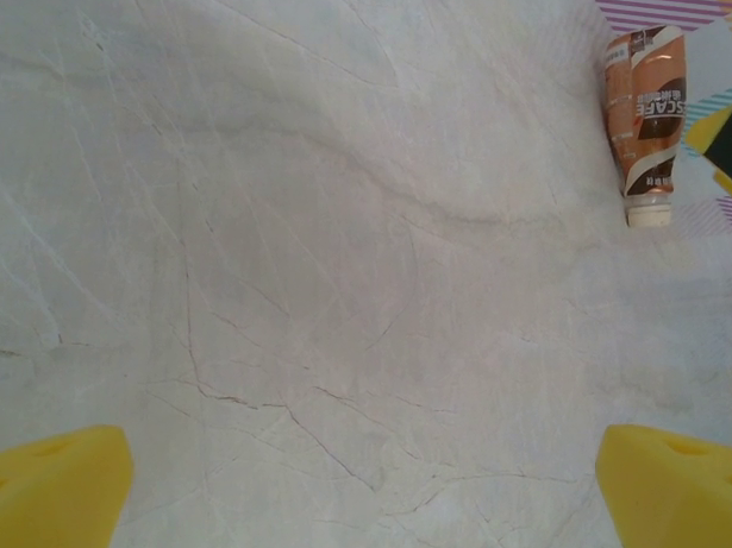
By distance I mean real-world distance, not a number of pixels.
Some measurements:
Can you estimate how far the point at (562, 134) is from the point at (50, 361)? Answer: ~14.4 inches
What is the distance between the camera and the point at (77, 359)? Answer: ~5.6 inches
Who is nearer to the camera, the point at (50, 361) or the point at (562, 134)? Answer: The point at (50, 361)
